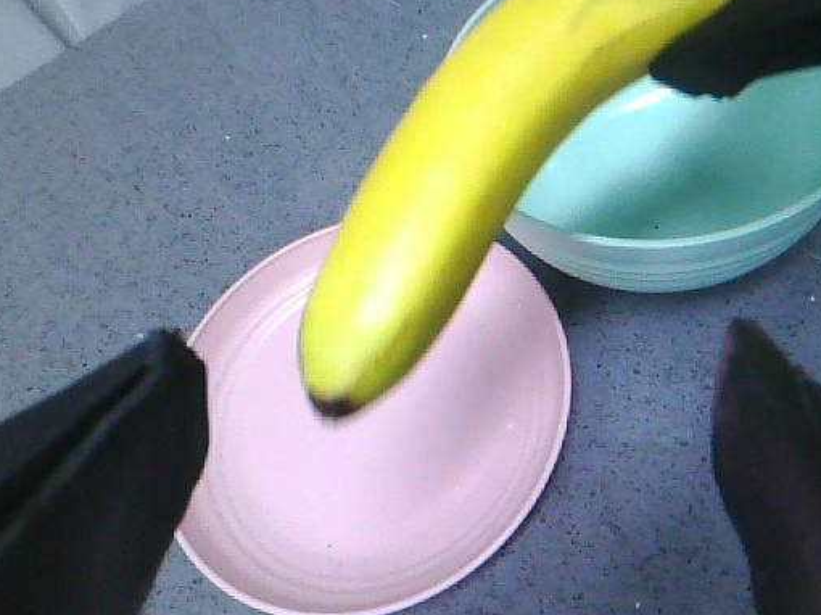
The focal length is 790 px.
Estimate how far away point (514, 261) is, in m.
0.390
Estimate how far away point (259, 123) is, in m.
0.535
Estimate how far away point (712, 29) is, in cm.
20.2
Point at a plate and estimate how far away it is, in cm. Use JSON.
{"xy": [321, 519], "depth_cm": 35.6}
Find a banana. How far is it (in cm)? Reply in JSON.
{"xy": [578, 33], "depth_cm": 20.1}
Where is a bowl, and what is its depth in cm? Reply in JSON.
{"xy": [675, 192], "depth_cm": 41.9}
